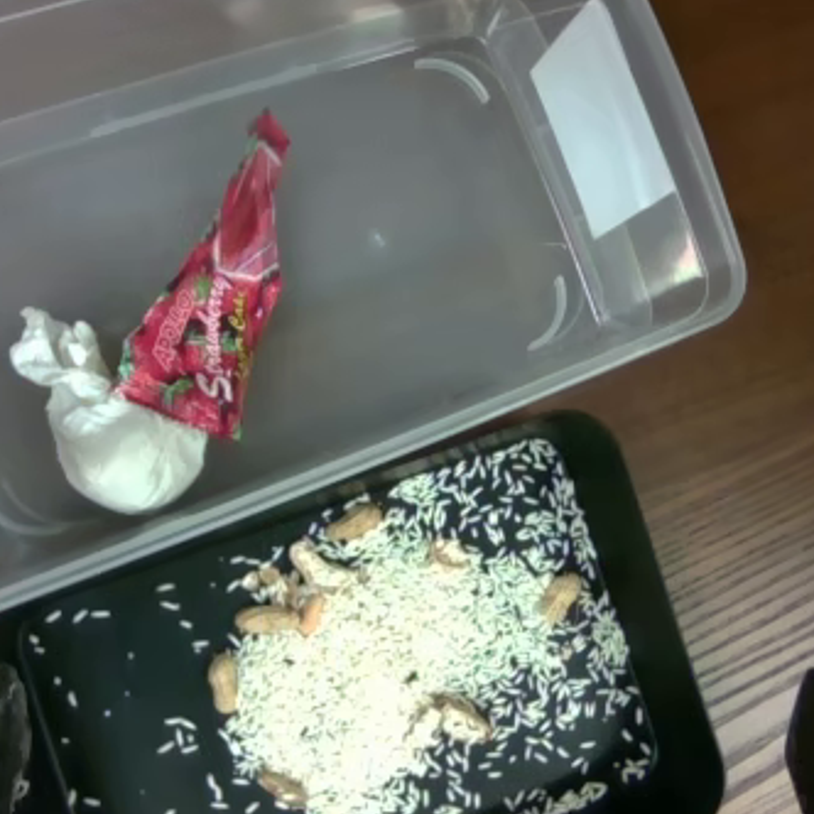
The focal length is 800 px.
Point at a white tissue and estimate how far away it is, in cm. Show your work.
Pixel: (109, 427)
Edge pixels: (15, 347), (178, 496)
Size in the image = √((178 - 15)² + (496 - 347)²) = 221 px
Actual size ≈ 8.6 cm
Depth = focal length · actual size / size in the image = 800 · 8.6 / 221 = 31.1 cm
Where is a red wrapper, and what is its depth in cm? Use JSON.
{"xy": [214, 305], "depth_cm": 31.8}
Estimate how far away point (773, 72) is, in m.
0.409
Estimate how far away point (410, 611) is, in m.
0.347
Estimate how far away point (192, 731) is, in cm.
32.7
